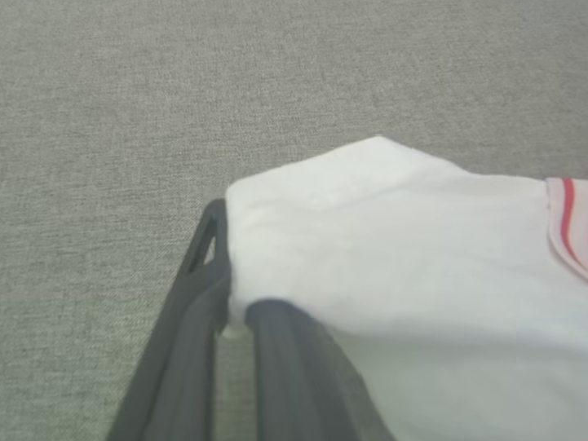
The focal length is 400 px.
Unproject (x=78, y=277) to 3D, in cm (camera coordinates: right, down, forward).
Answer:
(-7.8, 2.1, 14.0)

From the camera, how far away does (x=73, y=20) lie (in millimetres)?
225

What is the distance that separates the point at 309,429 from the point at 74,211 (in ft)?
0.444

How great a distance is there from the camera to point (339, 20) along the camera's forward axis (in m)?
0.228

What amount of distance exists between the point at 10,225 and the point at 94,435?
0.087m

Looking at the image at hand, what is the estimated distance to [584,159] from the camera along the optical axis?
179 mm

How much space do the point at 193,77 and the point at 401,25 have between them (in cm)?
12.4

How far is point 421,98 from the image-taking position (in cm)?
19.4

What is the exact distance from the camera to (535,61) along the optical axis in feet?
0.698

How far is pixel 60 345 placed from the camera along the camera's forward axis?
0.425 ft

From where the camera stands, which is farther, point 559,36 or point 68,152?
point 559,36

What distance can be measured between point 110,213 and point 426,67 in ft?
0.558

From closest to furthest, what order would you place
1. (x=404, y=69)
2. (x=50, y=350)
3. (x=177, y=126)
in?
1. (x=50, y=350)
2. (x=177, y=126)
3. (x=404, y=69)

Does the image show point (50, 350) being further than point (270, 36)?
No

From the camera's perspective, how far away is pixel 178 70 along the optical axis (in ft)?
0.653

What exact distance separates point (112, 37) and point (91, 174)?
4.06 inches

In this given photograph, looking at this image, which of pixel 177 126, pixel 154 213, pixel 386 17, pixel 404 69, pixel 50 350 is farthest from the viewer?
pixel 386 17

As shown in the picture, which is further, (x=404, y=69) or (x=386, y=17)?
(x=386, y=17)

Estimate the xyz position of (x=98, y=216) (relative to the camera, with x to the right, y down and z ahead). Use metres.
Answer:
(-0.077, -0.002, 0.152)

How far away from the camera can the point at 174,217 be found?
0.154m

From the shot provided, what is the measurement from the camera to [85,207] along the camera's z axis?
0.505ft

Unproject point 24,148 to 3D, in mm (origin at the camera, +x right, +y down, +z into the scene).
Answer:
(-122, -32, 167)

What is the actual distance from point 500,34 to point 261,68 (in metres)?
0.138
